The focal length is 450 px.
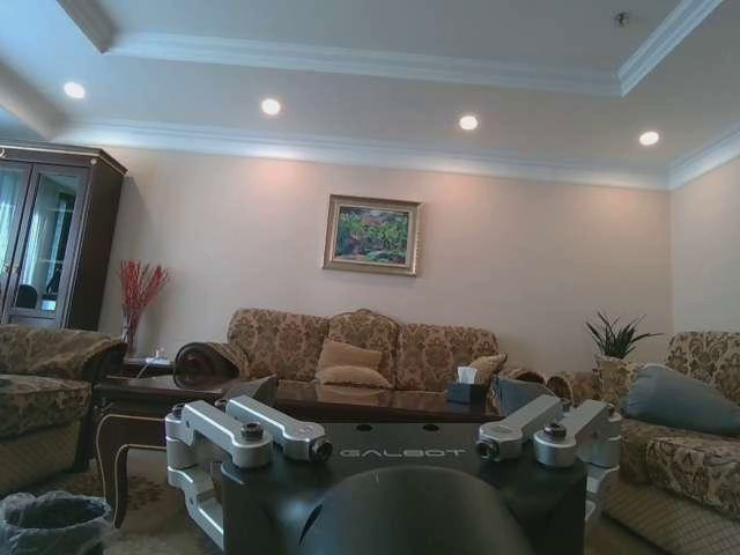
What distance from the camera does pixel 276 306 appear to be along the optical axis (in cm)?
371.9

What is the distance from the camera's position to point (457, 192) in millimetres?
3923

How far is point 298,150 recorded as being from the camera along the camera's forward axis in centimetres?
393.5

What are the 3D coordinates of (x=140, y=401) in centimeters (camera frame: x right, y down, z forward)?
(-76.4, 41.2, 152.6)

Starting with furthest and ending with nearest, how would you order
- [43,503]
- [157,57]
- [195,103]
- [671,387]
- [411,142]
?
1. [411,142]
2. [195,103]
3. [157,57]
4. [671,387]
5. [43,503]

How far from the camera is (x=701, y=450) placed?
4.997 feet

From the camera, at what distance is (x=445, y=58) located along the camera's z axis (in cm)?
297.4

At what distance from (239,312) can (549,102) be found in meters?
2.712

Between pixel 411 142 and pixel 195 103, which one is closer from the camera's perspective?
pixel 195 103

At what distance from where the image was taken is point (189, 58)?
9.744 ft

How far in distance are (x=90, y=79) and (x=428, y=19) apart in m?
2.488

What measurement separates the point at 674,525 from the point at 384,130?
10.335 feet

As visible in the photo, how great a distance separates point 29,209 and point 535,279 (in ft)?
13.191

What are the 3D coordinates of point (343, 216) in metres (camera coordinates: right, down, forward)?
(-0.182, -0.540, 3.849)

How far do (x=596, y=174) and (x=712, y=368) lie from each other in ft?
7.312

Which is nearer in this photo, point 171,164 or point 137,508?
point 137,508

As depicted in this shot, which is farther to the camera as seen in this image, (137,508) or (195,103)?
(195,103)

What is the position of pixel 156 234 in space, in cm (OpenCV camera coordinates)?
(-175.7, -39.0, 379.4)

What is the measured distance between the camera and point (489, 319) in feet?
12.271

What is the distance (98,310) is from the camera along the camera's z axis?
364.4 centimetres

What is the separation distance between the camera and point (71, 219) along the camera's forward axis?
3.419 m

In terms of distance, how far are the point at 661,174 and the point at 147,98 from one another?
14.444 ft

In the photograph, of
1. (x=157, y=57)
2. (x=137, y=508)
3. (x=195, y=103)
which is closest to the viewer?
(x=137, y=508)
